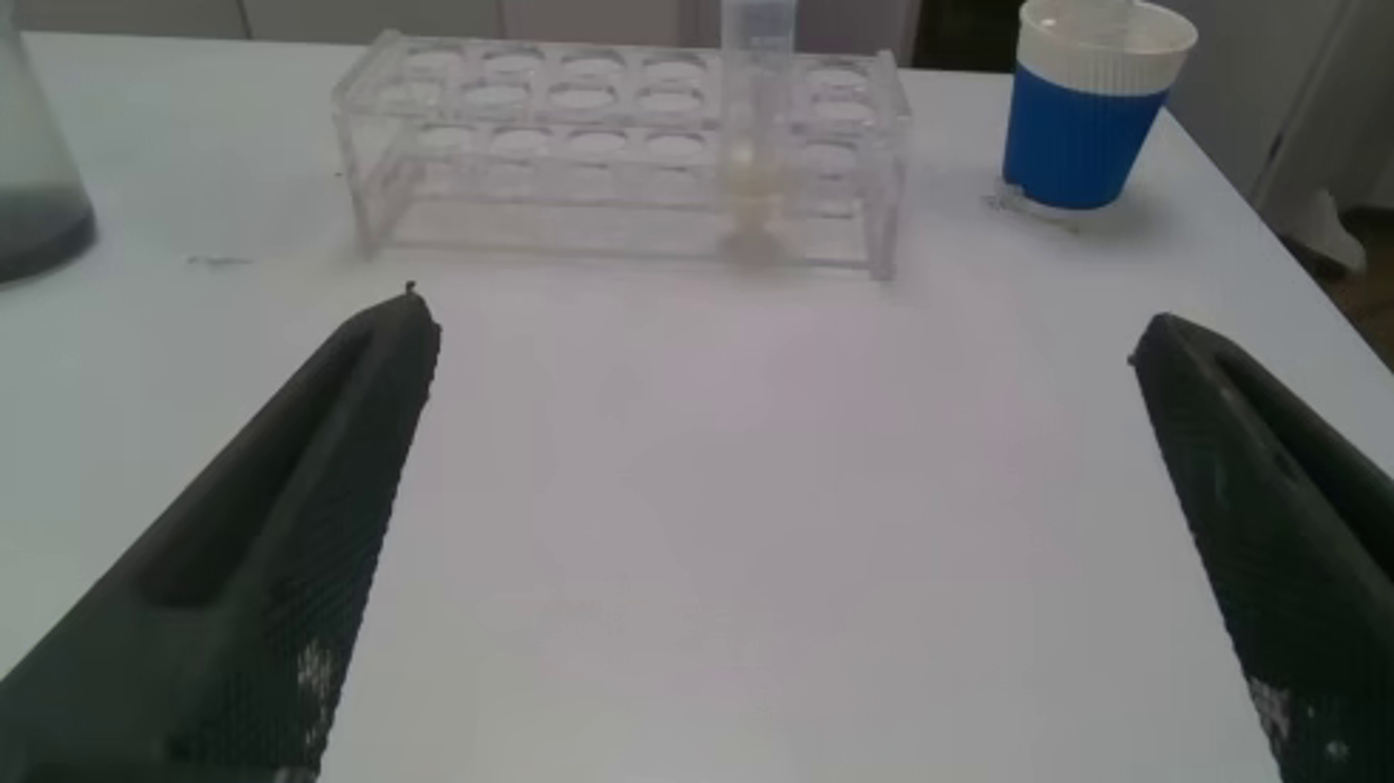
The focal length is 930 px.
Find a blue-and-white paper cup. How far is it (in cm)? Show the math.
Position in the image: (1102, 43)
Edges: (1018, 55), (1154, 121)
Size in the image = √((1154 - 1018)² + (121 - 55)²) = 151 px
Actual size ≈ 6.9 cm
Distance from the camera = focal length × actual size / size in the image = 930 × 6.9 / 151 = 42.5 cm
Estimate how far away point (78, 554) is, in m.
0.285
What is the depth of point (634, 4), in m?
1.135
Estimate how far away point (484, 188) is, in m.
0.413
